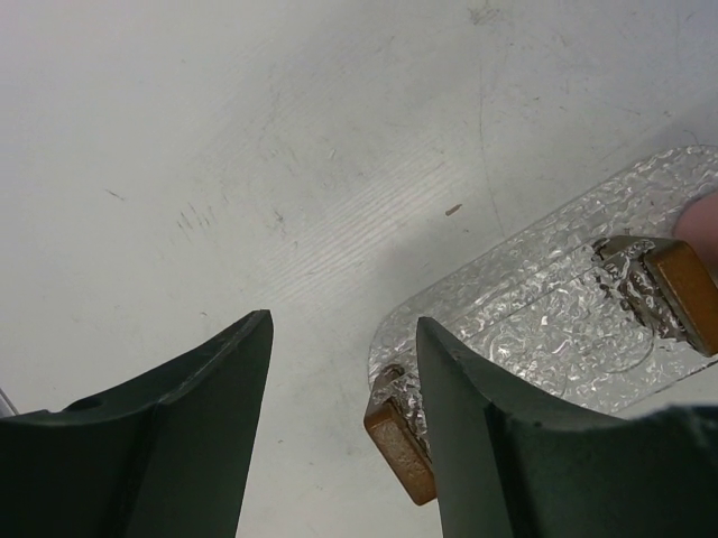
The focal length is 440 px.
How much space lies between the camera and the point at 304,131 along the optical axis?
0.314m

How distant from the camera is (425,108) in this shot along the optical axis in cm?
30.1

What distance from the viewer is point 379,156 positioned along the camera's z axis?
309 mm

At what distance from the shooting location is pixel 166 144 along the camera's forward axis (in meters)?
0.330

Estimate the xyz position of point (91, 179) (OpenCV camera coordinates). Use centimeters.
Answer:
(-20.7, -7.4, 34.2)

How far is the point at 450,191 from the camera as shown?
0.304 m

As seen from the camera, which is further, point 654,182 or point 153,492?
point 654,182

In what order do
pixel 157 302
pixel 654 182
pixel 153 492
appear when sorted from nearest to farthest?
pixel 153 492 < pixel 654 182 < pixel 157 302

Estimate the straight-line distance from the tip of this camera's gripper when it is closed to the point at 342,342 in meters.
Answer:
0.180

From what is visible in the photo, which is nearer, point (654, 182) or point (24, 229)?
point (654, 182)

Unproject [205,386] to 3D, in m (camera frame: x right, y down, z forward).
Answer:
(-0.031, 0.023, 0.090)

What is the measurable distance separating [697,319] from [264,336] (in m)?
0.210

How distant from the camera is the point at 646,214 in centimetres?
28.7

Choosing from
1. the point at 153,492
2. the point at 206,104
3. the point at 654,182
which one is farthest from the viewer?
the point at 206,104

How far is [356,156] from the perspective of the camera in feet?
1.020

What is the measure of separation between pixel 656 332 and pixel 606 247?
2.59 inches

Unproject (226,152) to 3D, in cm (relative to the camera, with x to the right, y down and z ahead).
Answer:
(-9.6, -8.9, 32.4)

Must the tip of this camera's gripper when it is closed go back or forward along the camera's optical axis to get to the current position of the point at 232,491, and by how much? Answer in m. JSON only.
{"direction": "back", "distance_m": 0.040}

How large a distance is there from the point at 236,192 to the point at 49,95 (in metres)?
0.170

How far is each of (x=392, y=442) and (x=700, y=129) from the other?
275 millimetres

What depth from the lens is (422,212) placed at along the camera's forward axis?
0.308 metres

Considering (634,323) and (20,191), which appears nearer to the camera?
(634,323)

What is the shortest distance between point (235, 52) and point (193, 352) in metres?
0.280

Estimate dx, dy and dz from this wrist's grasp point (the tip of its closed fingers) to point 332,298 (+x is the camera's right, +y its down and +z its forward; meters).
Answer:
(-0.013, 0.001, 0.175)

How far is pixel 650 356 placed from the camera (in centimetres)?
29.1

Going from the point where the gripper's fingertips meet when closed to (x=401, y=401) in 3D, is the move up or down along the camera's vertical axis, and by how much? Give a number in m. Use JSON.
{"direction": "down", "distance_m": 0.056}

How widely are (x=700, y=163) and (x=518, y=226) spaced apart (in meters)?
0.118
